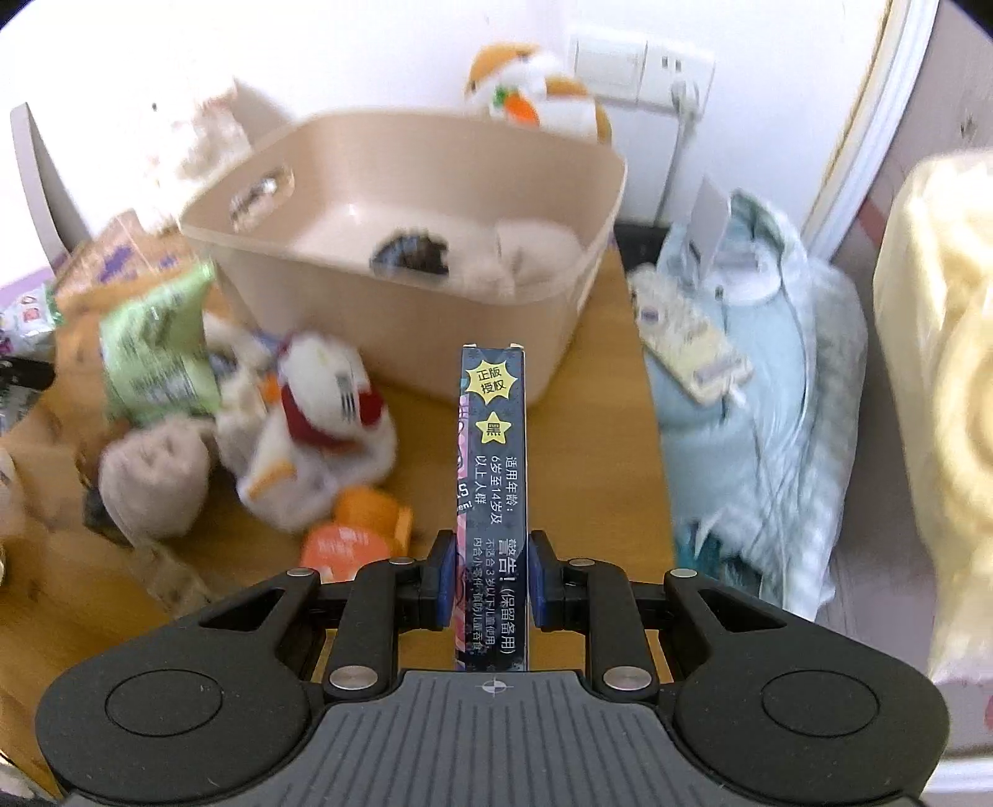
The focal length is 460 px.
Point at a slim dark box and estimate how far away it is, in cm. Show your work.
Position in the image: (491, 601)
Opposite edges: (458, 508), (526, 508)
Span in the image = 526 − 458 = 68 px
True span ≈ 1.8 cm
Depth = focal length × true span / span in the image = 460 × 1.8 / 68 = 12.2 cm
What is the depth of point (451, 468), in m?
0.279
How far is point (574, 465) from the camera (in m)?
0.291
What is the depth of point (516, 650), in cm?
11.4
